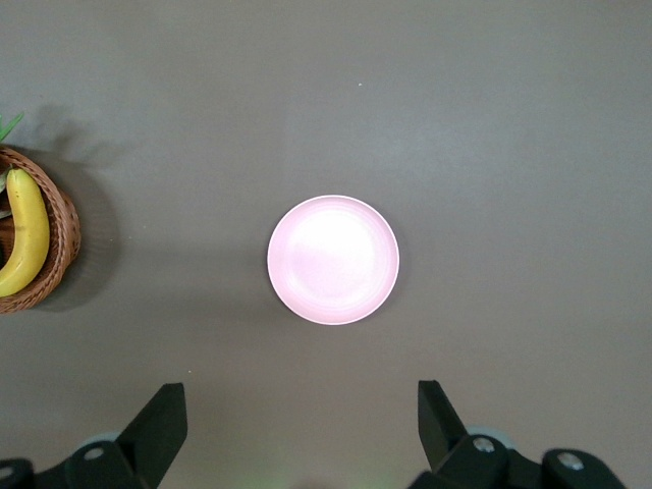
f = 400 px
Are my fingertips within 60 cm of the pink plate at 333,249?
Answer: Yes.
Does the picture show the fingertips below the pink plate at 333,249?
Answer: Yes.
